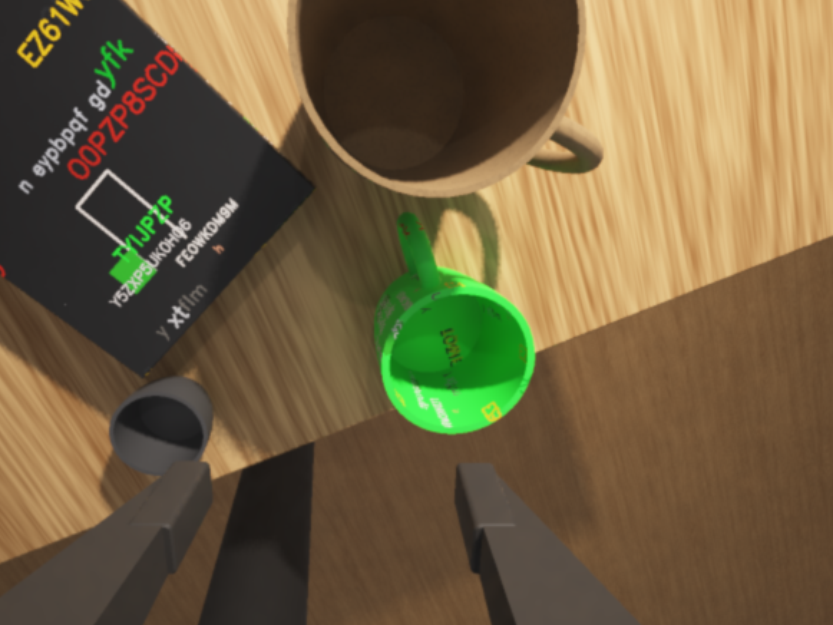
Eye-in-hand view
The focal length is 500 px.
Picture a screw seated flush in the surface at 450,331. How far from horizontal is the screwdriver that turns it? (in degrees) ~90 degrees
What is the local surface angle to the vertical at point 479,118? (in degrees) ~7 degrees
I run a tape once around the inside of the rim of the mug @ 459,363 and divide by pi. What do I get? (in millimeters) ~70 mm
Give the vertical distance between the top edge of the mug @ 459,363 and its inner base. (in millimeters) ~70 mm
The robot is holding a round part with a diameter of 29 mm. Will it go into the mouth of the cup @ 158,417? yes
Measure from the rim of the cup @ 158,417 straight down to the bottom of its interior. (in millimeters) ~31 mm
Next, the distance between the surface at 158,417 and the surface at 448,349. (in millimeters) ~184 mm
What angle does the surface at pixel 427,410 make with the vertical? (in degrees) ~0 degrees
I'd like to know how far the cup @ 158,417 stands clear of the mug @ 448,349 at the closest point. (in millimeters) ~102 mm
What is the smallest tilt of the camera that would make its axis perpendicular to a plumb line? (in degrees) ~72 degrees
